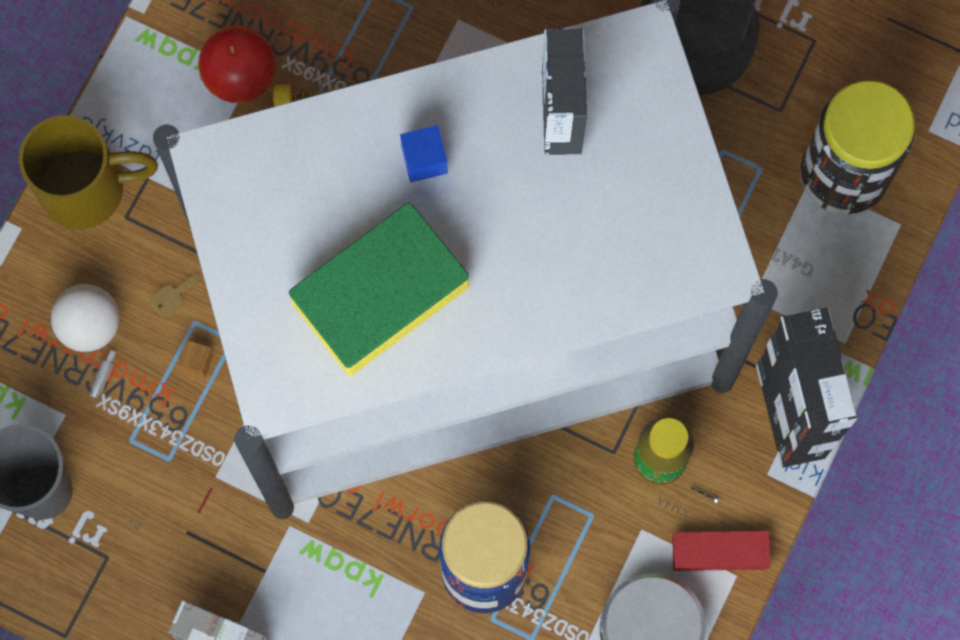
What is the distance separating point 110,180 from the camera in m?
1.90

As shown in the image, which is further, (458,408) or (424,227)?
(458,408)

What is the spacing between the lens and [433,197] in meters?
1.65

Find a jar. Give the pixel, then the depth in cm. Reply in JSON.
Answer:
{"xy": [857, 147], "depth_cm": 182.3}

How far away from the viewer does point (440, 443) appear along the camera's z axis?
1887 mm

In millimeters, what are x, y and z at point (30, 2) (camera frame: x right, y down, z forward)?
(-568, -401, 2858)

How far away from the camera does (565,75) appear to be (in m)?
1.58

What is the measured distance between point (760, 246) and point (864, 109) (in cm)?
17.2

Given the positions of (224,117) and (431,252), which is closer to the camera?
(431,252)

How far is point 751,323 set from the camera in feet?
5.52

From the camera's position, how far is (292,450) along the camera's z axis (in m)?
1.75

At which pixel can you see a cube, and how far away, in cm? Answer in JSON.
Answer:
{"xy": [424, 153], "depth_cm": 163.0}

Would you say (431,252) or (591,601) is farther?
(591,601)

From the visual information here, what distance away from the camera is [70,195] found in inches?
73.41

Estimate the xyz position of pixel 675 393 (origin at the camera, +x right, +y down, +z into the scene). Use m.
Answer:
(0.165, 0.062, 1.906)

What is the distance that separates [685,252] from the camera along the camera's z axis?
1.64 metres

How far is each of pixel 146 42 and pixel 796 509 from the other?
69.5 cm

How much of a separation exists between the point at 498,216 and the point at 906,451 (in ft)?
3.94

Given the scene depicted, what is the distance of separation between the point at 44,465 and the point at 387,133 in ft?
1.50
